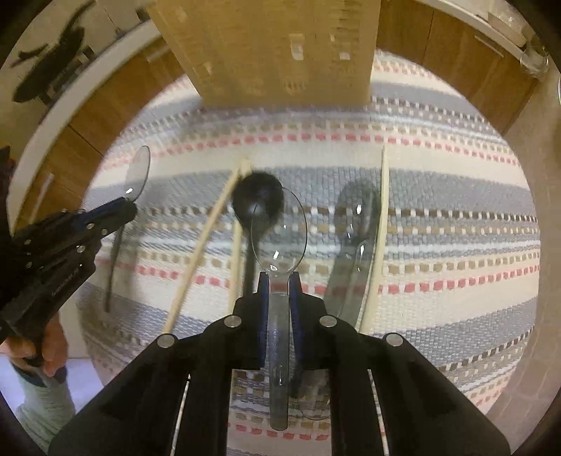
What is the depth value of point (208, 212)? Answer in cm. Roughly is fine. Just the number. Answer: 17
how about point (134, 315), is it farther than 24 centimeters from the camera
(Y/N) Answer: N
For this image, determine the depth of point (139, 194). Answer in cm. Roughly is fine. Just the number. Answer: 19
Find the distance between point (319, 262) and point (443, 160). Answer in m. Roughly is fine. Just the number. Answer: 0.15
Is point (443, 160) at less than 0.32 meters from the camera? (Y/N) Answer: Y
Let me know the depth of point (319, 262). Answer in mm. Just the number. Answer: 146
